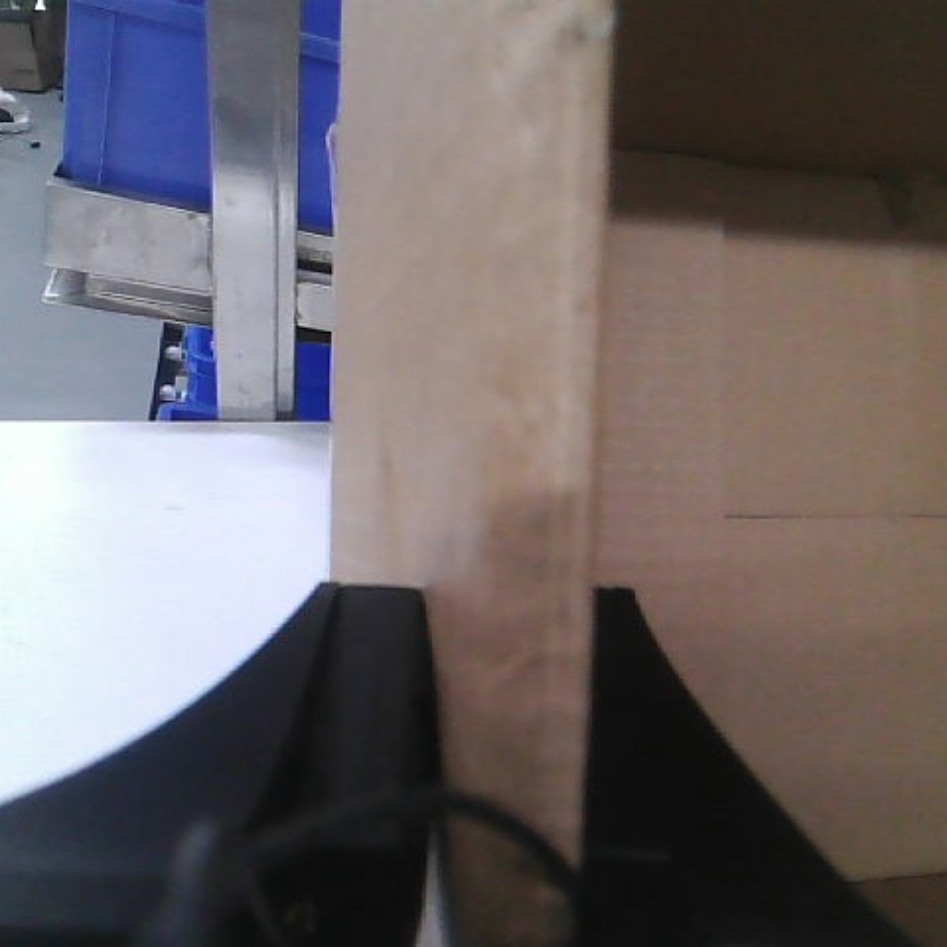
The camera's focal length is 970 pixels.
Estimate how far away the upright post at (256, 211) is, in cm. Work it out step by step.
Actual span ≈ 6.5 cm
Edge pixels: (212, 211), (296, 211)
Apparent span = 296 − 212 = 84 px
Depth = focal length × actual span / apparent span = 970 × 6.5 / 84 = 75.1 cm
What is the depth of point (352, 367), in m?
0.235
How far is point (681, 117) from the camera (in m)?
0.323
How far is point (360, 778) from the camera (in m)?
0.077
